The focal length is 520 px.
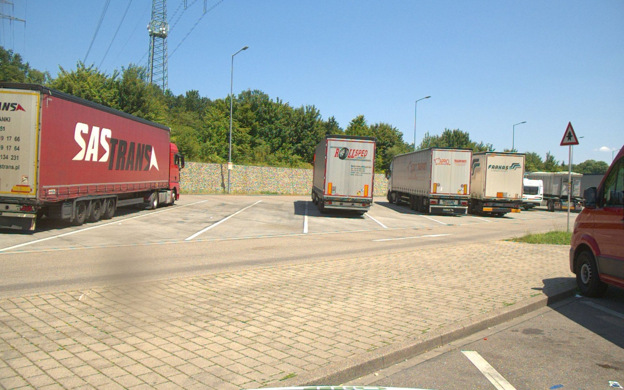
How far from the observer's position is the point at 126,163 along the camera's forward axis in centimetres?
2145

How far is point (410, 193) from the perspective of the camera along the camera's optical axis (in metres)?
38.0

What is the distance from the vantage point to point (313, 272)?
8.81 m

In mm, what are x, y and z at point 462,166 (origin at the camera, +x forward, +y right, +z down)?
(32118, 8926, -1495)

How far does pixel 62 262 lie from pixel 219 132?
41.6 metres

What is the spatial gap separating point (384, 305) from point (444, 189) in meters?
26.5

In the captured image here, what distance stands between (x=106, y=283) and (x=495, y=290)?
5.88 metres

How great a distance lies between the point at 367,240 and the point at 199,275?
8.63 meters

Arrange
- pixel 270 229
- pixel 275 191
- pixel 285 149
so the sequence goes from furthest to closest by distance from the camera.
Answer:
pixel 285 149 > pixel 275 191 > pixel 270 229

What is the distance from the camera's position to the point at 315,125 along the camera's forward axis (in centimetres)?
6316

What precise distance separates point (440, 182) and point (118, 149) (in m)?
19.2

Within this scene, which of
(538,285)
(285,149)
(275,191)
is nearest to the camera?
(538,285)

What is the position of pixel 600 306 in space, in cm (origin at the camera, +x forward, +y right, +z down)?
(729, 394, 152)

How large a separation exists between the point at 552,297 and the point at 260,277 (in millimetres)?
4336

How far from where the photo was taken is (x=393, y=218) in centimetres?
2795

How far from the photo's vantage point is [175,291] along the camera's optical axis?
7038 millimetres

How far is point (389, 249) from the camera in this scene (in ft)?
44.2

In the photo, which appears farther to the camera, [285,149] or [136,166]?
[285,149]

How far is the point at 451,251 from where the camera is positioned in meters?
12.3

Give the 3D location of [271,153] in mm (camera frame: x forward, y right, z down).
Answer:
(57829, -4988, -4022)

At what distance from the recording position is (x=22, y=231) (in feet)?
50.1

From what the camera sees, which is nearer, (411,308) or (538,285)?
(411,308)
